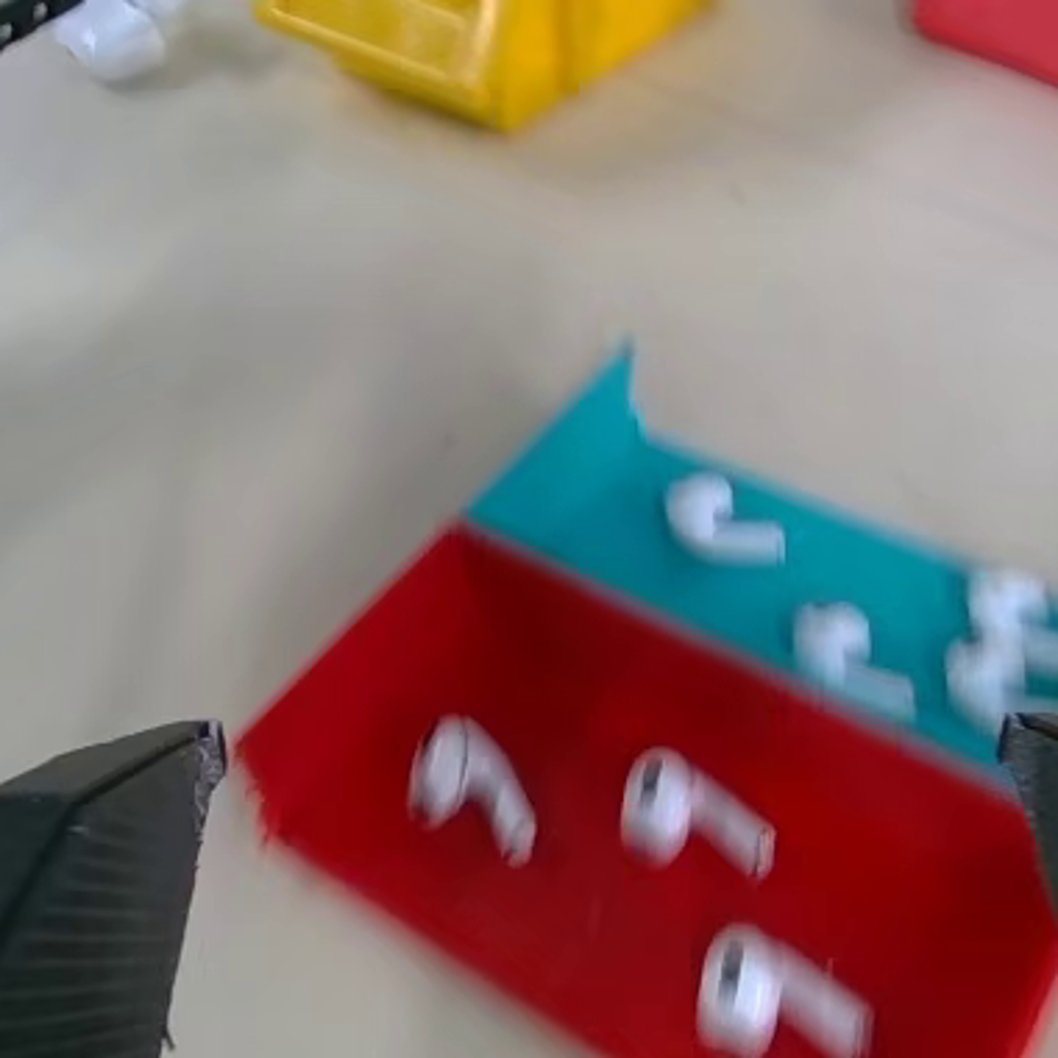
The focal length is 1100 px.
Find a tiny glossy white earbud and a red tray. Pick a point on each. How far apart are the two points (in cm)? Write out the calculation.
Tiny glossy white earbud: at (755, 981), depth ≈ 20.1 cm
Red tray: at (619, 948), depth ≈ 21.4 cm
Offset in the image plane ≈ 2.5 cm
Depth offset = 21.4 − 20.1 = 1.3 cm
Total distance = √(offset in the image plane² + depth offset²) = √(2.5² + 1.3²) = 2.8 cm
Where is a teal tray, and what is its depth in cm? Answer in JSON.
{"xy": [583, 499], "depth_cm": 28.9}
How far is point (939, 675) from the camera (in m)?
0.247
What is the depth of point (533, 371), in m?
0.334
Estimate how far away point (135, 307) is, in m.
0.363
